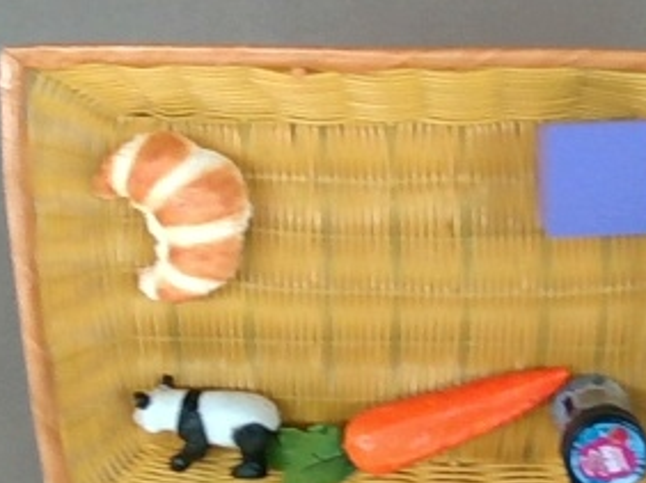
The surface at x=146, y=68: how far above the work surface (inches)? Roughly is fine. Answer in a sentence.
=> Measured up from the work surface, the surface at x=146, y=68 is at 2 inches.
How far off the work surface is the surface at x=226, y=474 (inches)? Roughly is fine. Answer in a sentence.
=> Relative to the work surface, the height of the surface at x=226, y=474 is 1 inch.
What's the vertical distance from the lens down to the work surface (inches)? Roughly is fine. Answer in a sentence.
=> The lens's height over the work surface is 22 inches.
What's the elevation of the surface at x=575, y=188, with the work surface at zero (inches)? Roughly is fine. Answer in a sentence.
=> Relative to the work surface, the height of the surface at x=575, y=188 is 3 inches.
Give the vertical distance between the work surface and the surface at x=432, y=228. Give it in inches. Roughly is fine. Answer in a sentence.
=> Measured up from the work surface, the surface at x=432, y=228 is at 0 inches.
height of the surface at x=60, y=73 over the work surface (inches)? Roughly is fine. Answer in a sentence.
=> Measured up from the work surface, the surface at x=60, y=73 is at 2 inches.
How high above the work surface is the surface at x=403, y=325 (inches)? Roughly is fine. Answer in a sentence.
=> The surface at x=403, y=325 is 0 inches above the work surface.
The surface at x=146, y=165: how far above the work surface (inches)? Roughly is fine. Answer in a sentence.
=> Relative to the work surface, the height of the surface at x=146, y=165 is 2 inches.
